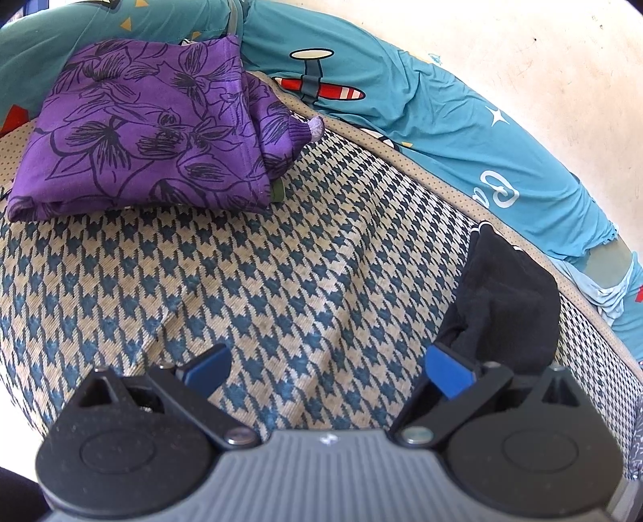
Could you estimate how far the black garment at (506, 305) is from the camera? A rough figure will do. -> About 30 cm
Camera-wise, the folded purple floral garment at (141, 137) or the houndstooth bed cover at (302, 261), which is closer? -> The folded purple floral garment
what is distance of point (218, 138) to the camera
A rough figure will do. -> About 24 cm
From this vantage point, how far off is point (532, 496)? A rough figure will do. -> About 3 cm
